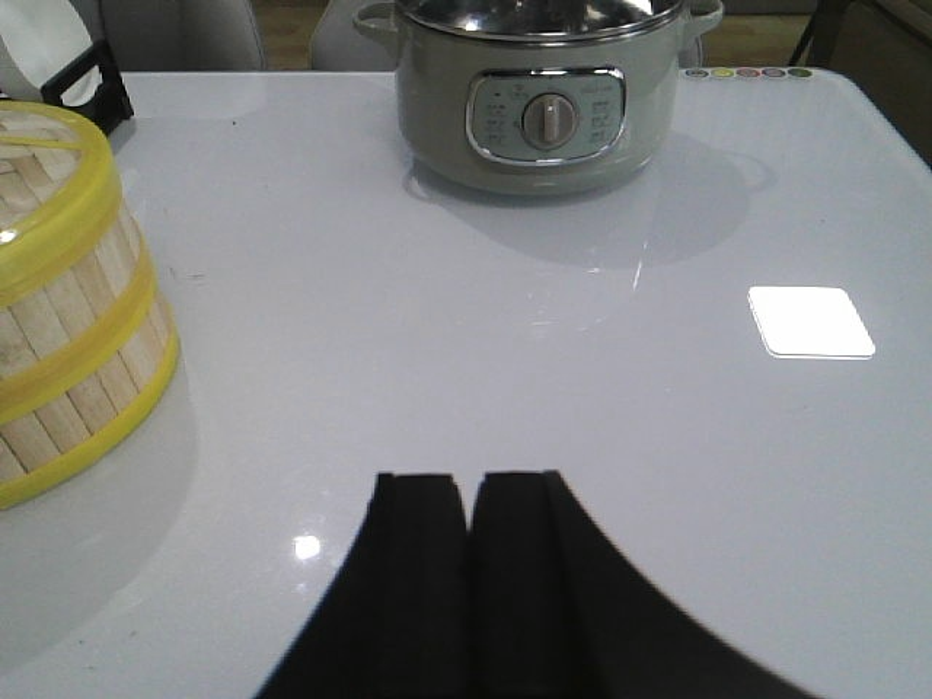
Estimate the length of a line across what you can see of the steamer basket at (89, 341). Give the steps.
Physical size ≈ 19.8 cm
Edge pixels: (89, 123), (89, 465)
Size in the image = 465 − 123 = 342 px
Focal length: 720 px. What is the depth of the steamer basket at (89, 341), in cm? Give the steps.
Distance from the camera = focal length × physical size ÷ size in the image = 720 × 19.8 ÷ 342 = 41.7 cm
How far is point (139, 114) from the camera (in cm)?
76.4
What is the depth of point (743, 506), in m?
0.378
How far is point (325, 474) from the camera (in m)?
0.400
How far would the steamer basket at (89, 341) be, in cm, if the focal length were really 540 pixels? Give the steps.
Distance from the camera = focal length × physical size ÷ size in the image = 540 × 19.8 ÷ 342 = 31.3 cm
